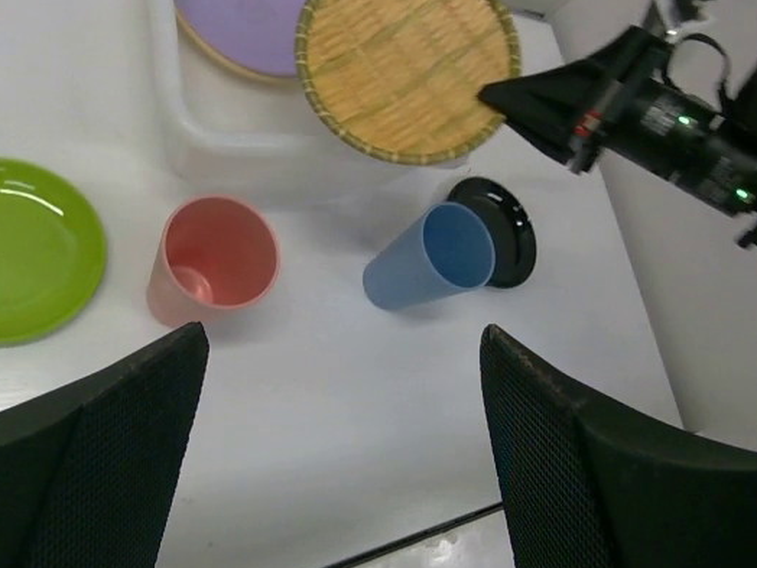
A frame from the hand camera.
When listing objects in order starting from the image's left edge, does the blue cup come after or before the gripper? after
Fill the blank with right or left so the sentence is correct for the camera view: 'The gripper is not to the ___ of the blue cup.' right
